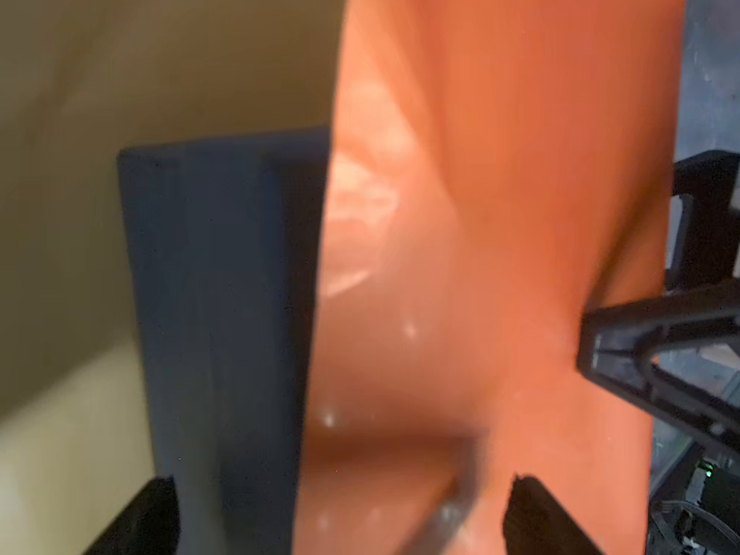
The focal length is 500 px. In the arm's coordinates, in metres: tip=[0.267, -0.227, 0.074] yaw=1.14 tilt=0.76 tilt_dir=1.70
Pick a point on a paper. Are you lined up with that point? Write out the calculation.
Paper: at (497, 117)
Going straight down, the gripper lands at: (346, 511)
Offset right in the picture ≈ 0.011 m
Offset up in the picture ≈ 0.067 m
Picture right, in the arm's axes = (cos(yaw), sin(yaw)) = (cos(1.14), sin(1.14)) = (0.418, 0.909)
Picture up, in the arm's axes = (-sin(yaw), cos(yaw)) = (-0.909, 0.418)
Move = offset right × picture right + offset up × picture up = 0.011 × (0.418, 0.909) + 0.067 × (-0.909, 0.418) = (-0.056, 0.038) m
Goal = tip + move = (0.267, -0.227) + (-0.056, 0.038) = (0.211, -0.189) m
Distance to move = √((-0.056)² + 0.038²) = 0.068 m
Lined up (within 0.02 m)? 0.068 ≥ 0.02, so no
